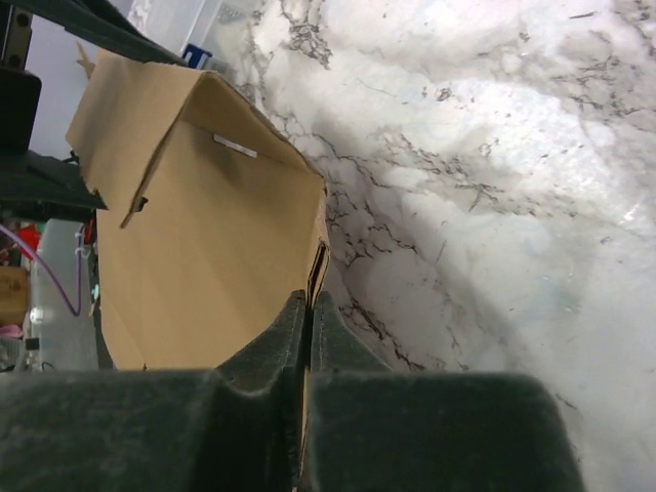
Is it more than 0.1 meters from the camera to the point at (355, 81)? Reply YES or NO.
YES
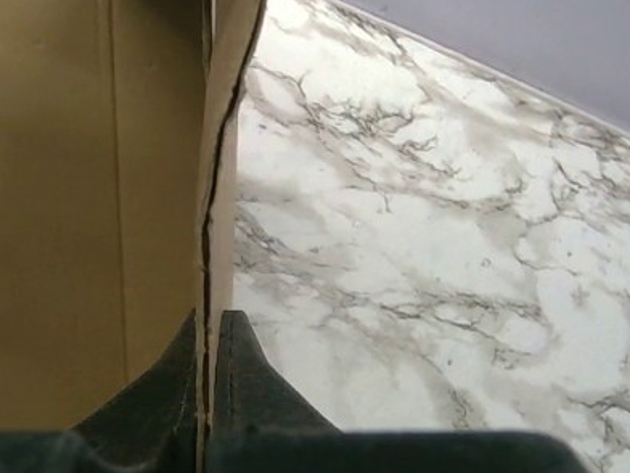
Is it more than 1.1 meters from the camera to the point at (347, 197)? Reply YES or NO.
NO
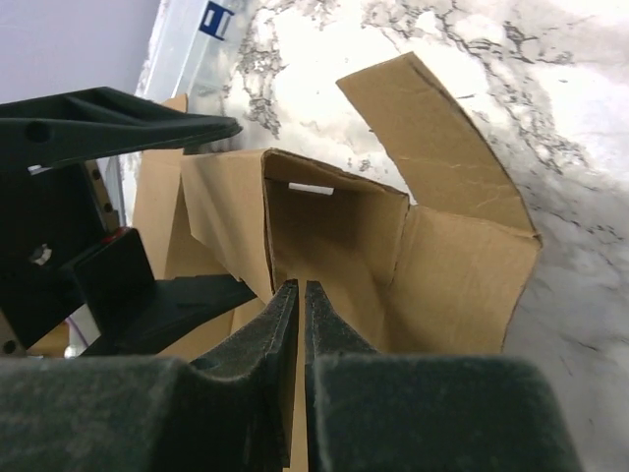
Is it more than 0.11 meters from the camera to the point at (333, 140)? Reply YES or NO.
YES
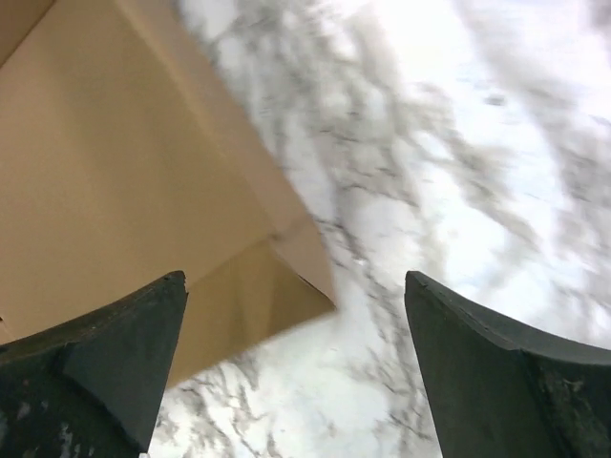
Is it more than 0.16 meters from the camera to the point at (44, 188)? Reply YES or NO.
YES
